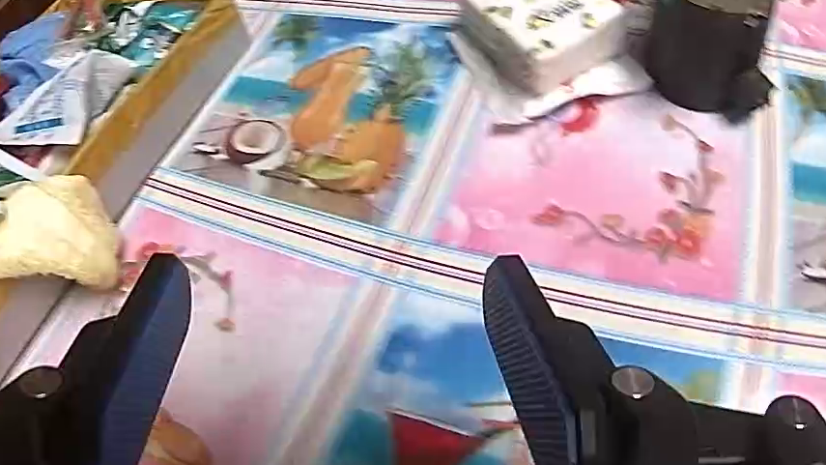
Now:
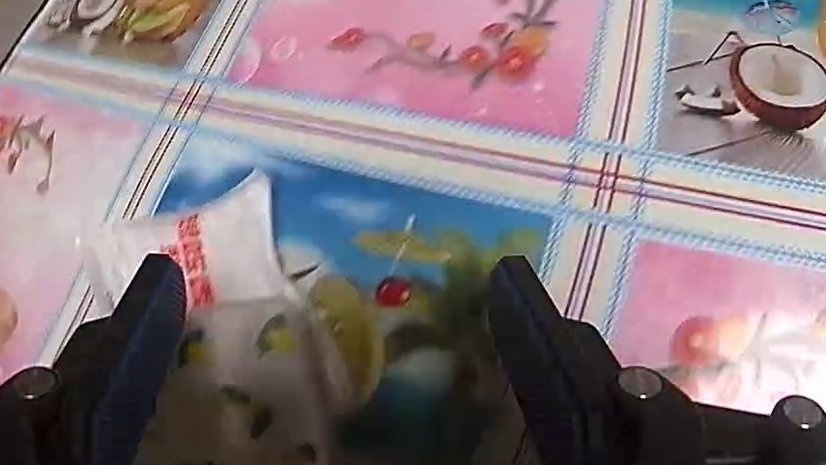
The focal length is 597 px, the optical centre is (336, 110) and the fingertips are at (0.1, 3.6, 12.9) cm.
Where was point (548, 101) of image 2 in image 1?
[713, 274]
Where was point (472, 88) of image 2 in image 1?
[658, 263]
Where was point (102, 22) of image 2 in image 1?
[270, 162]
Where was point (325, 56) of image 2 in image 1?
[532, 229]
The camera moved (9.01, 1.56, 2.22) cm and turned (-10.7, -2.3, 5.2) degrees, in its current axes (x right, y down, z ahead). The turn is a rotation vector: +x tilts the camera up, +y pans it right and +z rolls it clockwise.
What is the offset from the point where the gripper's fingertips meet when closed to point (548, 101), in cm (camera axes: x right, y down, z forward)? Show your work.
In image 1: (713, 274)
Lens distortion: too large to triangulate
Depth ≈ 16.0 cm
Right of the camera ≈ 6.0 cm
Down from the camera ≈ -0.2 cm
From the fingertips = (right, down, depth) - fingertips = (6.0, -0.2, 16.0) - (0.1, 3.6, 12.9) = (5.9, -3.8, 3.1) cm
Between the fingers? no
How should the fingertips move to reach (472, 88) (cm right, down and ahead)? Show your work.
In image 1: (658, 263)
Lens distortion: too large to triangulate
Depth ≈ 17.1 cm
Right of the camera = (x - centre x) · depth / focal length = (472 - 336) · 17.1 / 597 = 3.9 cm
Down from the camera = (y - centre y) · depth / focal length = (88 - 110) · 17.1 / 597 = -0.6 cm
From the fingertips = (right, down, depth) - fingertips = (3.9, -0.6, 17.1) - (0.1, 3.6, 12.9) = (3.8, -4.2, 4.2) cm
Between the fingers? no
